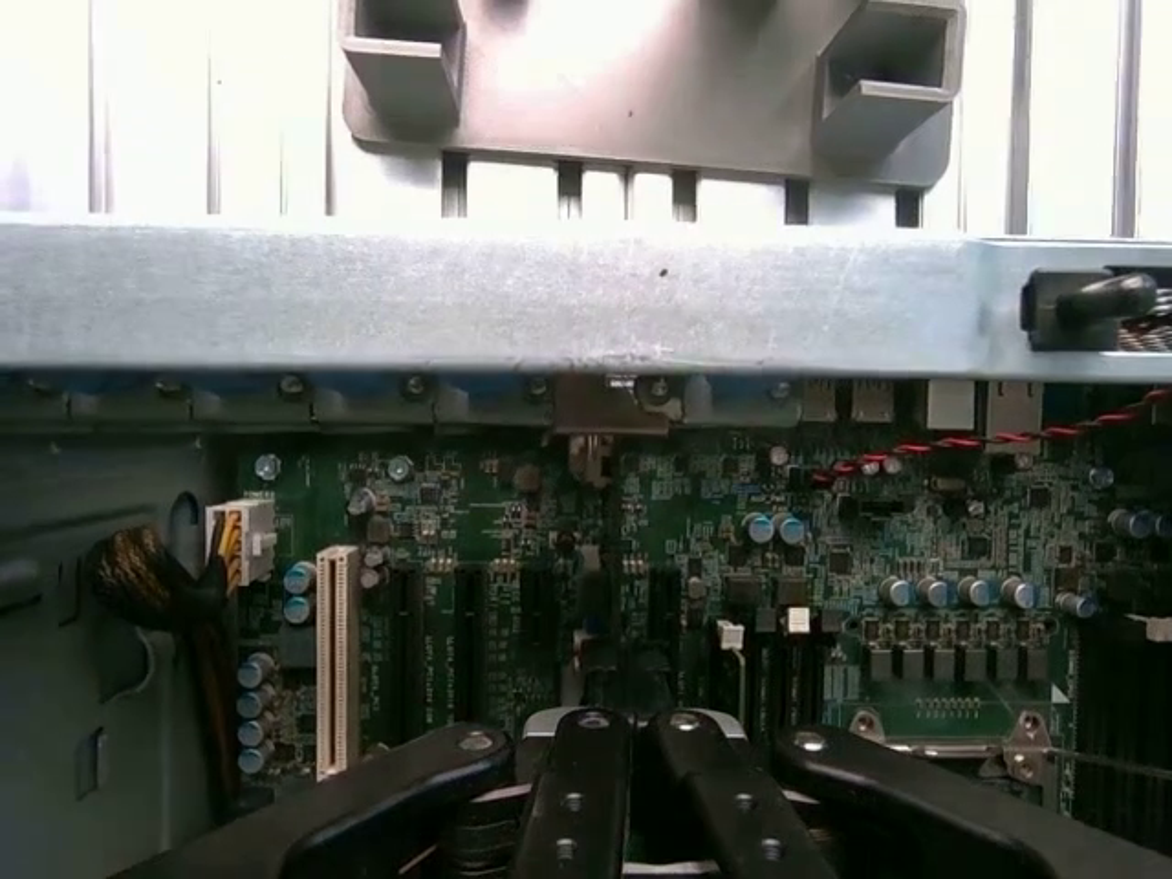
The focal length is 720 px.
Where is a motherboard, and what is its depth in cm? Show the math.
Location: (522, 572)
Endpoints: (239, 602), (1085, 620)
Apparent size = sqrt((1085 - 239)^2 + (620 - 602)^2) = 846 px
Real size ≈ 27.6 cm
Depth = focal length * real size / apparent size = 720 * 27.6 / 846 = 23.5 cm
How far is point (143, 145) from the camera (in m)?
0.24
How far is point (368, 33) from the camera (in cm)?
21.6
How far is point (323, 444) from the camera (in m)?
0.23
